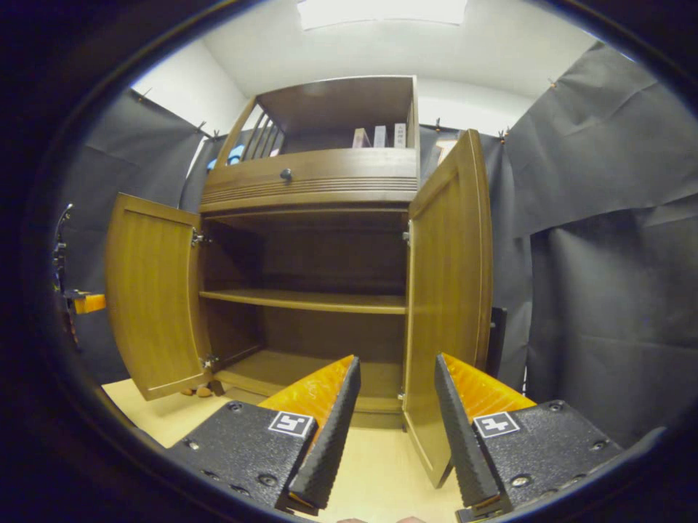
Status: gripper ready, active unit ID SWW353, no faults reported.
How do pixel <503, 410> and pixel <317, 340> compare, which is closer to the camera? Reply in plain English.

The closer one is pixel <503, 410>.

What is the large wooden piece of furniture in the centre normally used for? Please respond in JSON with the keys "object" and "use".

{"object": "cabinet", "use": "storing household items"}

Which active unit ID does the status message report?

Unit ID SWW353

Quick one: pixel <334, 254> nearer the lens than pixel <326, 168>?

no

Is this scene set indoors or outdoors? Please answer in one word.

Indoors

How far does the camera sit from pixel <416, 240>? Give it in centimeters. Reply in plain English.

Depth: 40.2 centimeters.

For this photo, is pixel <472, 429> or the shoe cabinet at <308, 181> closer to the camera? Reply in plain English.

pixel <472, 429>

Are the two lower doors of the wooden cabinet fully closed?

No, both doors are open.

